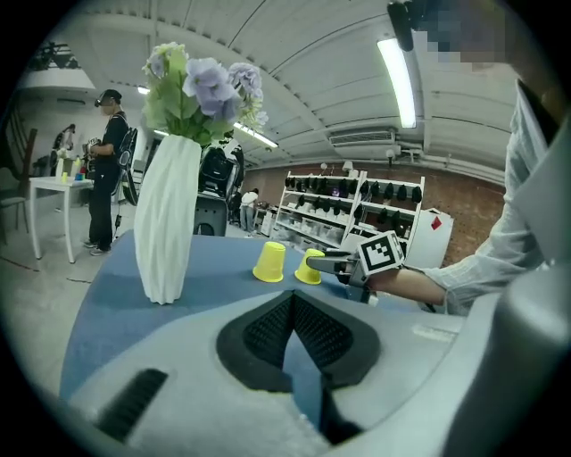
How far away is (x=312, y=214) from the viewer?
9.257 ft

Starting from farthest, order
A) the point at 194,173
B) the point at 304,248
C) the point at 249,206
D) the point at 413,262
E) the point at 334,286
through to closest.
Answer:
the point at 249,206, the point at 304,248, the point at 413,262, the point at 334,286, the point at 194,173

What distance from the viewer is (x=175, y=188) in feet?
0.37

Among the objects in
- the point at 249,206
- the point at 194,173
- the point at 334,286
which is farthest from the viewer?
the point at 249,206

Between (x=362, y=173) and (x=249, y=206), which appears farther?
(x=249, y=206)

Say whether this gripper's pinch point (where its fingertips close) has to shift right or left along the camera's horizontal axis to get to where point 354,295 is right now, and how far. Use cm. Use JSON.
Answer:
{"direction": "right", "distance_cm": 12.7}

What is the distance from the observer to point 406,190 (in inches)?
64.42

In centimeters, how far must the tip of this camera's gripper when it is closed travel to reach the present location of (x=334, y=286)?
28.5

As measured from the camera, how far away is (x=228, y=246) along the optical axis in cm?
41.0

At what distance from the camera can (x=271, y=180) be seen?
16.064ft

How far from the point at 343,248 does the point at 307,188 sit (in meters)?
1.67

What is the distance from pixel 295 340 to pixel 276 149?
4919mm

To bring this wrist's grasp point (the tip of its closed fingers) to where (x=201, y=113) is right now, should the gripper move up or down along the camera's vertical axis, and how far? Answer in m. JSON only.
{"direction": "up", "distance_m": 0.168}

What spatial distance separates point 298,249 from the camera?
2.97 metres

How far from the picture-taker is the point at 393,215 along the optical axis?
68.50 inches

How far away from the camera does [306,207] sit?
301.5 centimetres

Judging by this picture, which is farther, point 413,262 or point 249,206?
point 249,206

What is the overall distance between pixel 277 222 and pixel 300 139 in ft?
7.74

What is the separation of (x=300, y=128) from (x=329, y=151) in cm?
112.3

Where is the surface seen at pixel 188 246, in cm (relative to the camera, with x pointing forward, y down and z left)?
(15.0, 2.9, 13.2)

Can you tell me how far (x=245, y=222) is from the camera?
12.850ft

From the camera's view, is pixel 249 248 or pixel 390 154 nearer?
pixel 249 248

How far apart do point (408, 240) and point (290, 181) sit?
113.08 inches

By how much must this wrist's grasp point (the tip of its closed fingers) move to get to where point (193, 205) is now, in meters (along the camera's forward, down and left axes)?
(0.032, -0.077, 0.126)

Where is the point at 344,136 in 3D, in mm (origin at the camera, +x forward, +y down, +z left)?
(2315, -1789, -1100)

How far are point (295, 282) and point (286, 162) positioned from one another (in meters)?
4.90

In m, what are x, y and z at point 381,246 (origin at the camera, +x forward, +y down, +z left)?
(0.207, 0.038, -0.159)
